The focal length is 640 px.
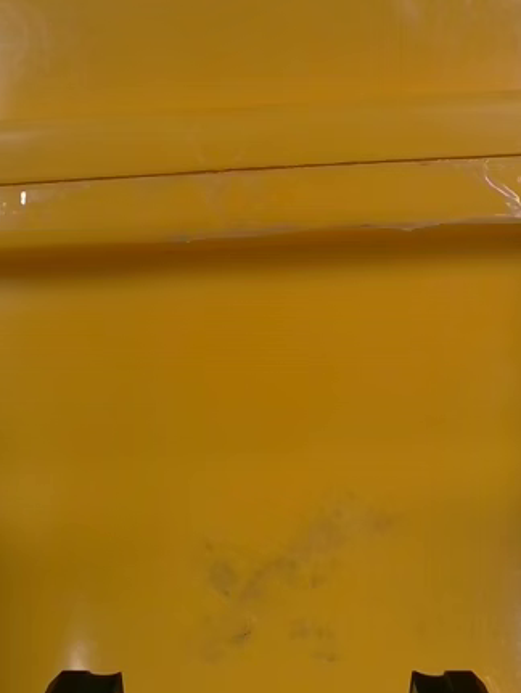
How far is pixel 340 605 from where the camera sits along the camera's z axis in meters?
0.251

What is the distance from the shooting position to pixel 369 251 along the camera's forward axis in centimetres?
22.7

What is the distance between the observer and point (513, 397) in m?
0.236

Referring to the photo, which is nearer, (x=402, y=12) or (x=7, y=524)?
(x=402, y=12)

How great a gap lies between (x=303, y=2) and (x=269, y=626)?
231 millimetres

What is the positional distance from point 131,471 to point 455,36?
0.630 ft

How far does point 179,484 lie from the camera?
243mm

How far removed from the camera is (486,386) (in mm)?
236

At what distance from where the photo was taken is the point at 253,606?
0.251m

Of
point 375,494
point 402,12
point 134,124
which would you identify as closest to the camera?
point 134,124

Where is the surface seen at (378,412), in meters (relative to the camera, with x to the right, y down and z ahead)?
(0.044, 0.025, 0.238)

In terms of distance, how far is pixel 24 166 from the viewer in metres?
0.162

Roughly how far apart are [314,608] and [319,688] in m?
0.038

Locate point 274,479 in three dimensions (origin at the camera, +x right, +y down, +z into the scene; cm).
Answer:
(0.5, 5.2, 24.2)

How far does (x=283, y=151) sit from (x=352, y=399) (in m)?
0.106

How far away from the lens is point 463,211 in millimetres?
163

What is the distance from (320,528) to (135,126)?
0.529ft

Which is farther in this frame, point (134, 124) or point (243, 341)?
point (243, 341)

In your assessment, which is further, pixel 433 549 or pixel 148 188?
pixel 433 549

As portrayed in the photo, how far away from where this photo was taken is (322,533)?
24.6 centimetres

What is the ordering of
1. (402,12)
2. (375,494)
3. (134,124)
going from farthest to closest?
(375,494) → (402,12) → (134,124)

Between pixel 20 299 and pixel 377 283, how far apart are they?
0.129m

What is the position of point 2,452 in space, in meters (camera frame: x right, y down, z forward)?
(-0.099, 0.041, 0.242)
